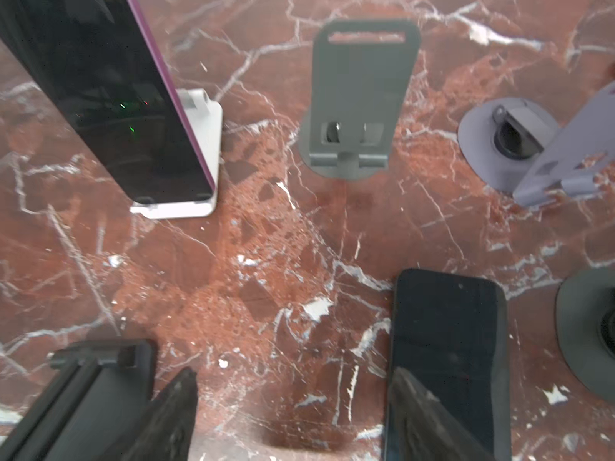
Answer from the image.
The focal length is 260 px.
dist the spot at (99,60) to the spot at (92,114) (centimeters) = 3
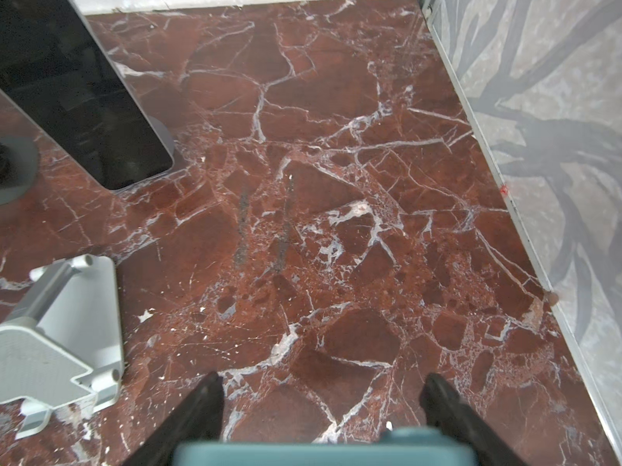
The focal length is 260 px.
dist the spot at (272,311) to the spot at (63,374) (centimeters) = 16
